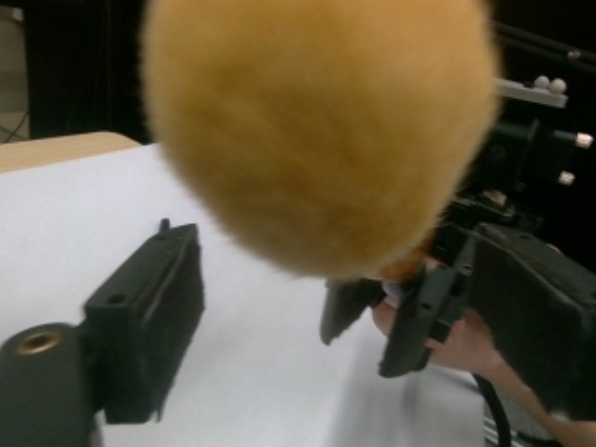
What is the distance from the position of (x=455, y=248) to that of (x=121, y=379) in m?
0.16

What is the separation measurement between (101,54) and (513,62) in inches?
46.40

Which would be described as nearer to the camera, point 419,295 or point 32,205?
point 419,295

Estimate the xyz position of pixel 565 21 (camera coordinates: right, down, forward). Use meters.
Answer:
(0.609, -0.460, 0.911)

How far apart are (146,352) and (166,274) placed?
1.5 centimetres

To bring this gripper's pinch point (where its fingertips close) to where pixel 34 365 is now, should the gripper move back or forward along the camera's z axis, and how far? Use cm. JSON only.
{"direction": "back", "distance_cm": 5.6}

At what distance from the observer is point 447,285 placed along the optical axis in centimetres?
13.0

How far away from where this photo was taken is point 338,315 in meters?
0.12

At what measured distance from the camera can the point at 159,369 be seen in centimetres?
7.1

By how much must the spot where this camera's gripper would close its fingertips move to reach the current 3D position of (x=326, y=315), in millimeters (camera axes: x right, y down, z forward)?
(-1, 21, 11)

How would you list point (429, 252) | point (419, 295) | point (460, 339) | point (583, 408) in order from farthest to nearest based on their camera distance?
point (460, 339)
point (429, 252)
point (419, 295)
point (583, 408)

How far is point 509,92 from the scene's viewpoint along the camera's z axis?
0.19 m

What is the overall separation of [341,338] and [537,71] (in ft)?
3.07

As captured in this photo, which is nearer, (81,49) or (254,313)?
(254,313)

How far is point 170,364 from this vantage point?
7.7 centimetres

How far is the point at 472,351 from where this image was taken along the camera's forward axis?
22.9 centimetres

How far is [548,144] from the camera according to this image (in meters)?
0.19

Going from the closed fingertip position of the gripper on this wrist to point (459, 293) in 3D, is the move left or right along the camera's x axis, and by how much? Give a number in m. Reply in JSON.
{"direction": "right", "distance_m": 0.047}

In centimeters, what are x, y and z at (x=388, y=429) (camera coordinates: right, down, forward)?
(6.3, 14.3, 28.0)

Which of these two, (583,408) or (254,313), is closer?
(583,408)

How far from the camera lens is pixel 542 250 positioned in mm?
86

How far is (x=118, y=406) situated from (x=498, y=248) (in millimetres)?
82

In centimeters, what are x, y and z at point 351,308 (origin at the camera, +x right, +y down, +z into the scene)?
(1.7, 2.8, 13.2)

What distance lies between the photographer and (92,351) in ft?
0.21

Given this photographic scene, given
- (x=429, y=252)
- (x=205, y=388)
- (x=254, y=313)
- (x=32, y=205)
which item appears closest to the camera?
(x=429, y=252)

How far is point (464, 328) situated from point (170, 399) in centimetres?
18.0

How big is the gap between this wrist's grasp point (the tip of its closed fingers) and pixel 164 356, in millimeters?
55
